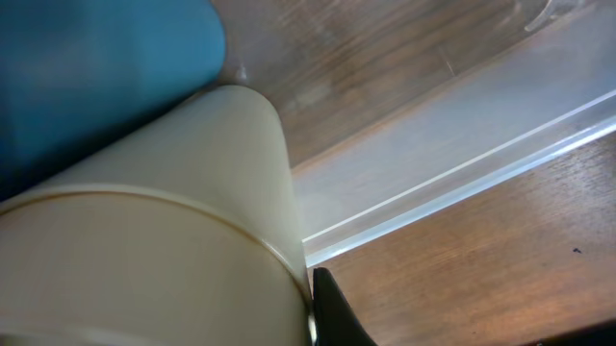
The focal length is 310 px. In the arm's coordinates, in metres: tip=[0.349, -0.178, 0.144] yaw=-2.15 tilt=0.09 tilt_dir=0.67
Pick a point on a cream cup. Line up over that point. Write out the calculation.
Cream cup: pixel (145, 241)
Spot straight below the gripper: (325, 134)
Error right in the picture: about -0.031 m
Error up in the picture: about 0.030 m, ignoring height (the point only appears below the landing spot because of the viewpoint)
Picture right, in the arm's axes = (cos(yaw), sin(yaw)) = (cos(-2.15), sin(-2.15)) = (-0.547, -0.837)
Picture up, in the arm's axes = (-sin(yaw), cos(yaw)) = (0.837, -0.547)
Move = error right * picture right + error up * picture up = -0.031 * (-0.547, -0.837) + 0.030 * (0.837, -0.547) = (0.042, 0.010) m
Target = tip + move = (0.349, -0.178) + (0.042, 0.010) = (0.391, -0.168) m
Length of the move = sqrt(0.042^2 + 0.010^2) = 0.043 m
Already lined up (within 0.02 m)? 0.043 >= 0.02, so no
